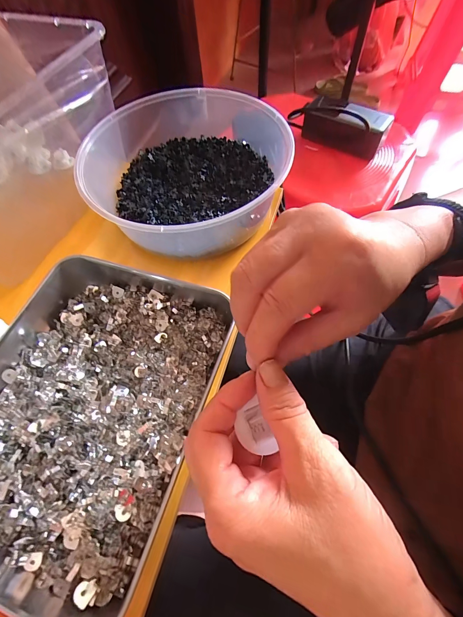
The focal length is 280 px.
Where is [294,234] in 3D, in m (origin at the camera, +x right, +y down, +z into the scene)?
(0.030, -0.036, 0.136)

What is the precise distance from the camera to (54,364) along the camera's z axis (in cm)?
26.6

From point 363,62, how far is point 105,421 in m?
1.816

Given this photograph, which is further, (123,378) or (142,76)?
(142,76)

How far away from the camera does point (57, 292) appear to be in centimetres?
30.4

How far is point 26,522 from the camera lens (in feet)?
0.695

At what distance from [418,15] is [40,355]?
5.533 feet

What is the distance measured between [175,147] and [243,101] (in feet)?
0.360

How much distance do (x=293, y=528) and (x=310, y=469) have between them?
0.022 metres

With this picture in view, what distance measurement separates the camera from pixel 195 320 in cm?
28.8

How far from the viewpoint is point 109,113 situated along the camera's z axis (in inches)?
14.34

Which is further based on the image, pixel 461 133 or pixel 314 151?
pixel 461 133

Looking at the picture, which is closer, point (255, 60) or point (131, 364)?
point (131, 364)

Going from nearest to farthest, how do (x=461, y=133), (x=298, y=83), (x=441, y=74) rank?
(x=441, y=74) → (x=461, y=133) → (x=298, y=83)

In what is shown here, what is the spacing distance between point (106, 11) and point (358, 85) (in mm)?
1087

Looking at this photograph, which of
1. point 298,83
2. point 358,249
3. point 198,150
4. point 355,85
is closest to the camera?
point 358,249

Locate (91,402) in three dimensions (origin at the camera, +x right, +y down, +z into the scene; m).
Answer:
(-0.127, 0.085, 0.258)

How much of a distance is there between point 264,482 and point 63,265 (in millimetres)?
281

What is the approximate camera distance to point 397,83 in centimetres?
131.4

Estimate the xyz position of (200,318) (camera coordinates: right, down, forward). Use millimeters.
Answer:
(-31, 10, 287)

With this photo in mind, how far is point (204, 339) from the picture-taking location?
0.916 feet

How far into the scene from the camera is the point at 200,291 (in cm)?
27.6

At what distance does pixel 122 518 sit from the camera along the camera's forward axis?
21.5cm
